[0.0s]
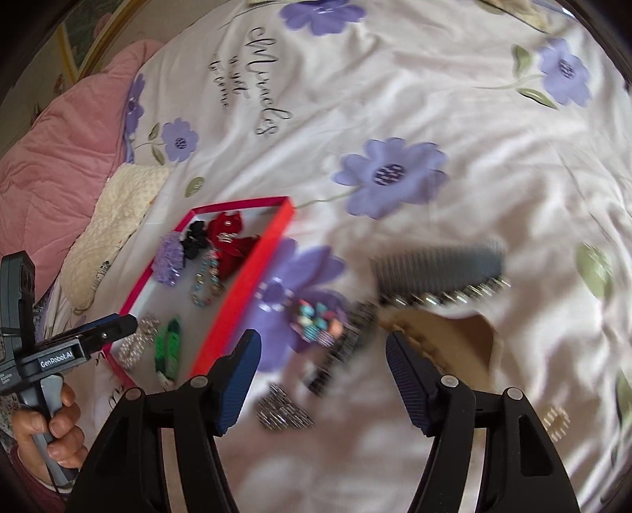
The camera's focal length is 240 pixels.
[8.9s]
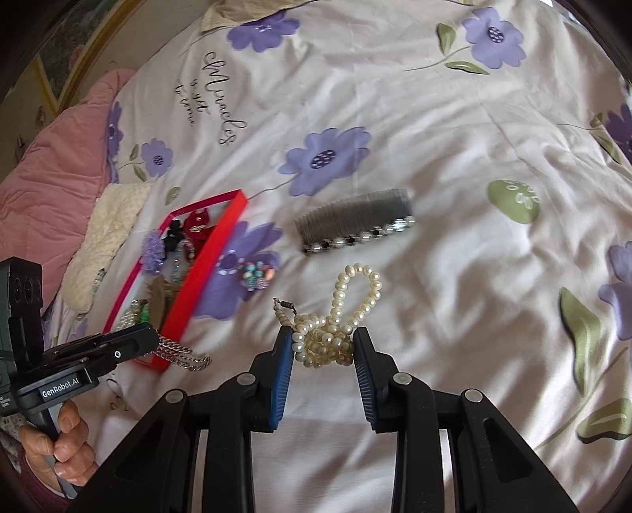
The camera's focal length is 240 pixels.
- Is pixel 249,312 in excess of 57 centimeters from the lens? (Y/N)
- N.
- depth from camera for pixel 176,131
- The estimated depth of pixel 176,131 from the camera is 48.5 centimeters.
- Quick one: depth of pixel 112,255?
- The camera's distance to pixel 112,255 comes out to 47.0 centimeters.
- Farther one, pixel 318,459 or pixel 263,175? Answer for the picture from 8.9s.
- Between pixel 318,459 and pixel 263,175, the object deeper in the scene is pixel 263,175.
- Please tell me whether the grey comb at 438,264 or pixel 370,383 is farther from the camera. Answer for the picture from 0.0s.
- Of the grey comb at 438,264 and pixel 370,383, the camera is farther from the grey comb at 438,264.
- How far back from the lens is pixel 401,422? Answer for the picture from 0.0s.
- From the lens, pixel 401,422 is about 13.5 centimeters away.
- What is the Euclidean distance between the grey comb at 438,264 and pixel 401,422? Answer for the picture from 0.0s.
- The distance from the grey comb at 438,264 to pixel 401,422 is 12.9 centimeters.
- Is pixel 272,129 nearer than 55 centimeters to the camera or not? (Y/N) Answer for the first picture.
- Y.
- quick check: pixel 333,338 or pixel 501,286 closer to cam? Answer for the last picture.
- Comparing pixel 333,338 and pixel 501,286, the smaller distance from the camera belongs to pixel 333,338.
